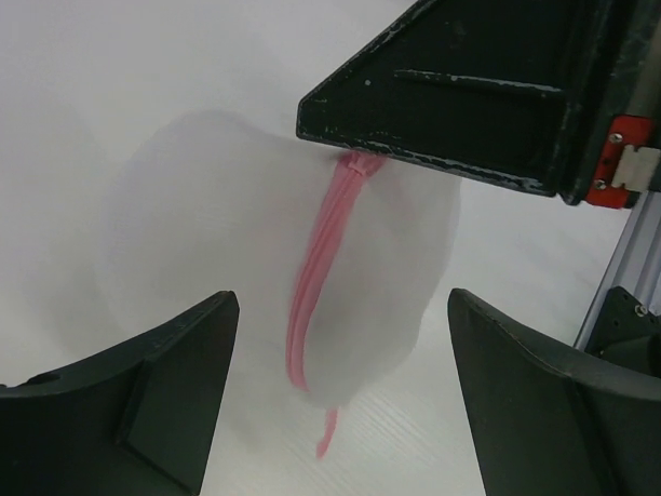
Straight-line distance, the point at x=642, y=364 to the point at x=410, y=275, in metres? 0.218 m
depth of the point at x=410, y=275
Answer in metres. 0.396 m
Can you tell me whether the point at x=642, y=364 or the point at x=420, y=7 is closer to the camera? the point at x=420, y=7
Camera-to-point at x=7, y=55 range, in metres? 0.351 m
Work out which of the point at x=453, y=244 and the point at x=216, y=210 is closer to the camera. the point at x=216, y=210
What distance is the point at x=395, y=166 from the camera at, in metres? 0.433 m
